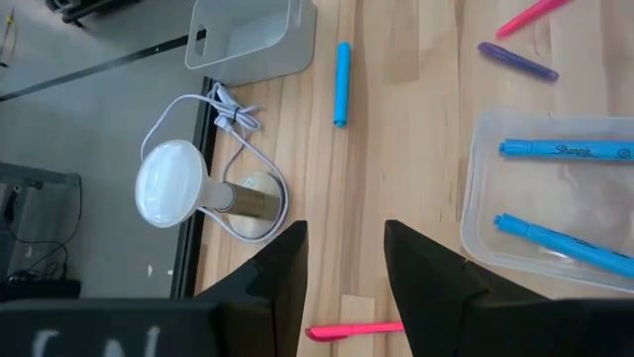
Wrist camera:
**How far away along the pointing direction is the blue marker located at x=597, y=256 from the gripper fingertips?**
About 5.5 in along the axis.

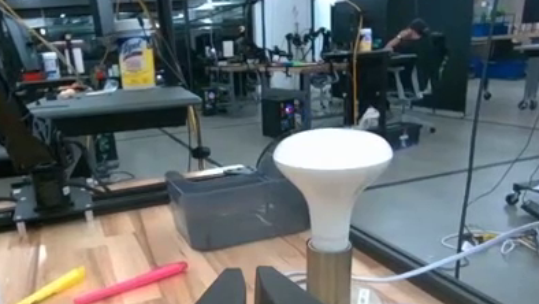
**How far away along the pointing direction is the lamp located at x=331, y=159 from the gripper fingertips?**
About 9.1 in along the axis.

